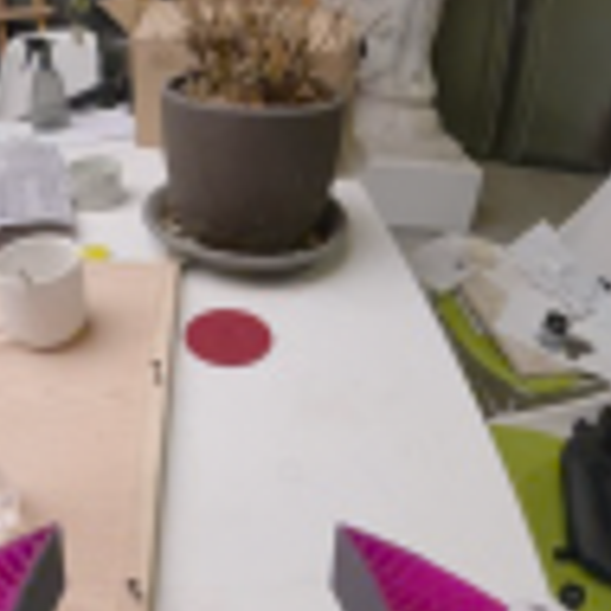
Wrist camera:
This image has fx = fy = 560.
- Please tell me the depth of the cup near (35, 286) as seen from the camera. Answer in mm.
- roughly 465 mm
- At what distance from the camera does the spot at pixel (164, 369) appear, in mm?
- roughly 497 mm
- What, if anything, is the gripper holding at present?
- The gripper does not appear to be holding anything.
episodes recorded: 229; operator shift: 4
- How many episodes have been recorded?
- A total of 229 episodes have been recorded.
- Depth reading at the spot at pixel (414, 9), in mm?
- roughly 2007 mm
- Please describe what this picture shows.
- The picture shows a cluttered indoor workspace with a white table holding a potted dried plant, a red disc, a white cup and a wooden board, with two magenta and grey gripper fingers at the bottom edge.
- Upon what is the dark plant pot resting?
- The dark plant pot is resting on a round saucer.
